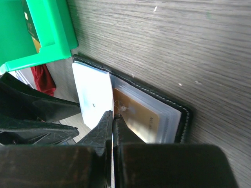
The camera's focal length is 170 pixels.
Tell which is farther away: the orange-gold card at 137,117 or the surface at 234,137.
the orange-gold card at 137,117
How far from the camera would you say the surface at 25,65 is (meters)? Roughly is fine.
0.17 m
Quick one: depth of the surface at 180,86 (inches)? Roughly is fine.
4 in
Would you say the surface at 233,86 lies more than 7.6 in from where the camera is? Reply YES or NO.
NO
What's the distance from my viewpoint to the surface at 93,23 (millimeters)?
166 mm
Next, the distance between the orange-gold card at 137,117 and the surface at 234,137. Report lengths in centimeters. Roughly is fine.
7 cm
